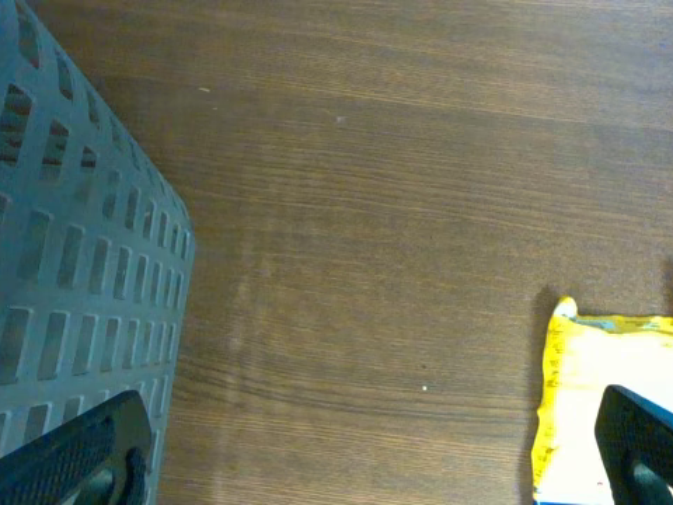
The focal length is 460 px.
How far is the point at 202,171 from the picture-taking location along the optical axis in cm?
41.2

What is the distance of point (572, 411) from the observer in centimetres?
32.4

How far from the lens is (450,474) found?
0.341 metres

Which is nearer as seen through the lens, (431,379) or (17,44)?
(17,44)

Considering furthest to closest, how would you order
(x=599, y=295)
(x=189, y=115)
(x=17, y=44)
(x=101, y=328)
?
(x=189, y=115) → (x=599, y=295) → (x=101, y=328) → (x=17, y=44)

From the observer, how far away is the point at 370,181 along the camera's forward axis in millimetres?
397

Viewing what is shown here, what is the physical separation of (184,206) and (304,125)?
12.7 centimetres

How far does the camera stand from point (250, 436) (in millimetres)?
361

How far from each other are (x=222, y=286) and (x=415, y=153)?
0.202 m

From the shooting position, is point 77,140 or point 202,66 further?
point 202,66

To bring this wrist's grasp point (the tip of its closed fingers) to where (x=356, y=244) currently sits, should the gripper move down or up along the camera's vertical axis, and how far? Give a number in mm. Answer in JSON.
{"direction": "up", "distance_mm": 41}

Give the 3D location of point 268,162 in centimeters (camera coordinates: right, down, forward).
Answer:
(-5.9, -8.0, 40.9)

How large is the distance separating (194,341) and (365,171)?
201 millimetres

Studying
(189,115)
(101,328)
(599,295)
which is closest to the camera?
(101,328)

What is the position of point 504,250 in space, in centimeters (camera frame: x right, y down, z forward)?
(14.2, -0.2, 37.4)

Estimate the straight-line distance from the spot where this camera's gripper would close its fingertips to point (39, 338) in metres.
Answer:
0.164

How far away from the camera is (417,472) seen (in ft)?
1.128

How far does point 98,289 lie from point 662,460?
0.245m

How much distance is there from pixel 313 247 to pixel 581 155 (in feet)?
0.820

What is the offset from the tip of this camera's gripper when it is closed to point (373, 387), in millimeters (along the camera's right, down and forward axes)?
(23, 73, 265)

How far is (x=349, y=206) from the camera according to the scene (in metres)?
0.393

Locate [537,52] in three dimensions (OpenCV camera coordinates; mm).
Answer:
(188, -187, 410)

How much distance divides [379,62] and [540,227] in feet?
0.691

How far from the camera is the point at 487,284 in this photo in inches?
14.53

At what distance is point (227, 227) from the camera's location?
0.398 m

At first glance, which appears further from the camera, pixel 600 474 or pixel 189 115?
pixel 189 115

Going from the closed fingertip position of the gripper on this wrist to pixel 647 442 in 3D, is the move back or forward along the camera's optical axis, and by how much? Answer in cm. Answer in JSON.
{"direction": "back", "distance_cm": 2.1}
